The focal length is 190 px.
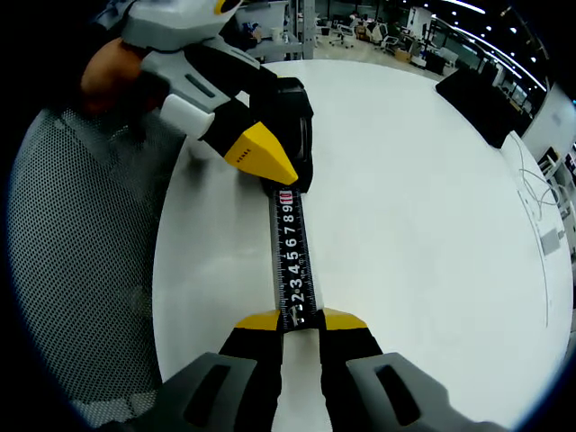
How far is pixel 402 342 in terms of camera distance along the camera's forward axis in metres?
0.108

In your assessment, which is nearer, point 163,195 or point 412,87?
point 163,195

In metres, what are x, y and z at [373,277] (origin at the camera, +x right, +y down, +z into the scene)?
(0.060, 0.043, 0.134)

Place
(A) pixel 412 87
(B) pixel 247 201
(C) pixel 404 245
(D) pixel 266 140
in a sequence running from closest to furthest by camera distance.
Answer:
1. (D) pixel 266 140
2. (C) pixel 404 245
3. (B) pixel 247 201
4. (A) pixel 412 87

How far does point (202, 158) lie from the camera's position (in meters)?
0.197

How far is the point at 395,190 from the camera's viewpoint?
16.9 centimetres

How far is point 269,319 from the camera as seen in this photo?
9.2cm

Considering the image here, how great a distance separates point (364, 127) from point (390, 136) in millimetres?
36

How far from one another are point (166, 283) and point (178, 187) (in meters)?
0.104

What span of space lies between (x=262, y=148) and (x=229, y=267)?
0.093 metres

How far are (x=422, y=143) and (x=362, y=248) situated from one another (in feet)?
0.606

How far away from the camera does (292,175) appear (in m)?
0.125

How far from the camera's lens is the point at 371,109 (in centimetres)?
23.5

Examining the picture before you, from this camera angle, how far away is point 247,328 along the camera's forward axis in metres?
0.082

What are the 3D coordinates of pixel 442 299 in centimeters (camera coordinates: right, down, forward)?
(12.7, 6.8, 12.0)

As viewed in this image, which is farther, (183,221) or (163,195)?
(163,195)

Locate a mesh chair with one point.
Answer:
[82, 270]

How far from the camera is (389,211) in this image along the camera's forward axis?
0.158 m

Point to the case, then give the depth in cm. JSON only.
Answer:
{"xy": [292, 121], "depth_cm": 11.8}
